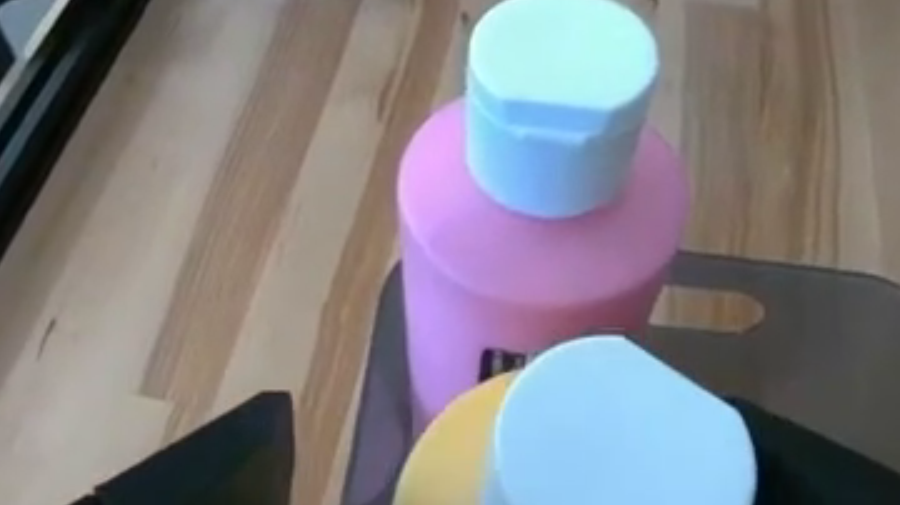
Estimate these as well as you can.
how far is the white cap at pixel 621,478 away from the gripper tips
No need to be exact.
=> 3 cm
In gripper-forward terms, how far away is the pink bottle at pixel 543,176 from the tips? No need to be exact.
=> 2 cm
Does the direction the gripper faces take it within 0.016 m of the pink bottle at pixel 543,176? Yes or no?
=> no
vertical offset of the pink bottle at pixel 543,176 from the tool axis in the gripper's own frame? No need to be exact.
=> 3 cm up
